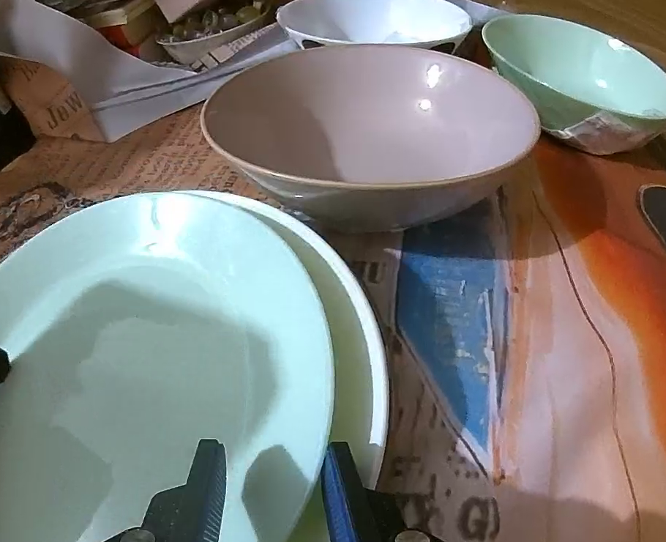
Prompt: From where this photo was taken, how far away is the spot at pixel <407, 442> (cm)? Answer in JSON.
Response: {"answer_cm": 14.6}

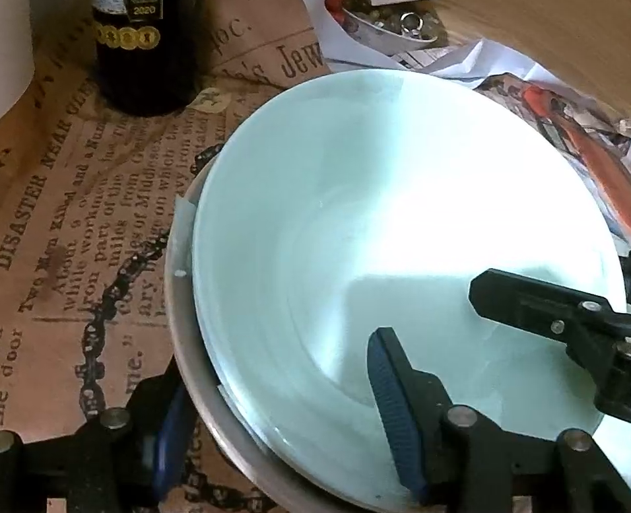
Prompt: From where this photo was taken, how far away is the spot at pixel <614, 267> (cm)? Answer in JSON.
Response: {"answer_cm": 12.0}

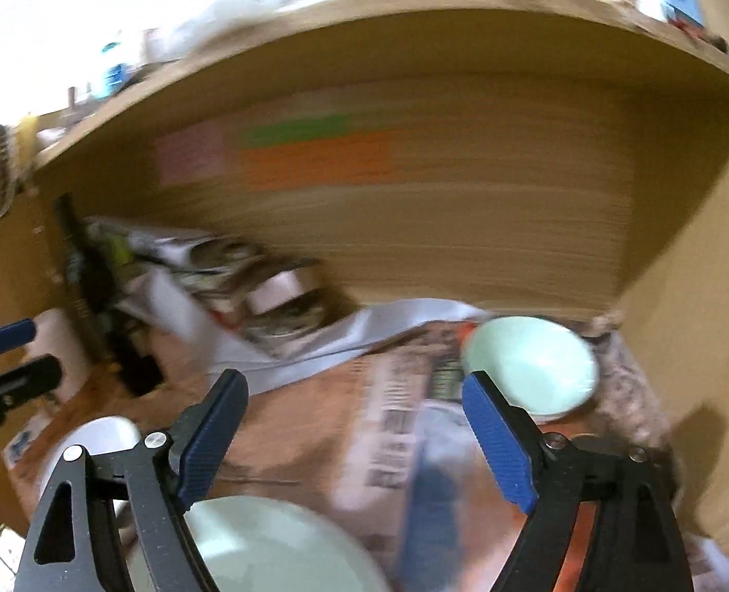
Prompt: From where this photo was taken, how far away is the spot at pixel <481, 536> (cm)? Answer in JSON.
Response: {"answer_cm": 18.5}

